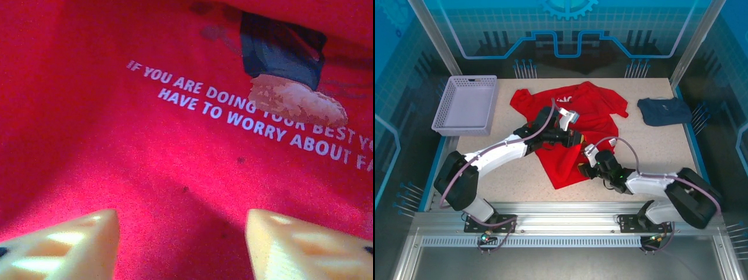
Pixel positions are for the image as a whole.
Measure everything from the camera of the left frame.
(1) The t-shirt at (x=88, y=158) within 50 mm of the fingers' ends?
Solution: No
